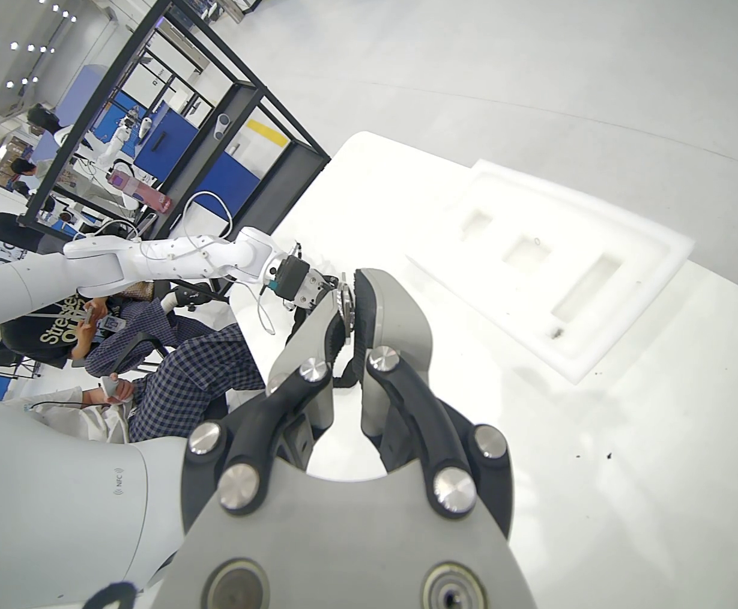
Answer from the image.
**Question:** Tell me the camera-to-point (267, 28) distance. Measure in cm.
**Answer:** approx. 345 cm

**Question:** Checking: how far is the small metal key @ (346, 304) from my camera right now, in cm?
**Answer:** approx. 12 cm

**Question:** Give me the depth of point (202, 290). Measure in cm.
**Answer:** approx. 118 cm

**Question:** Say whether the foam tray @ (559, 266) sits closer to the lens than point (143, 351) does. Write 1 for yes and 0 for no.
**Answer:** 1

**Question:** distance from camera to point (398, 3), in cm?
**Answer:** approx. 211 cm

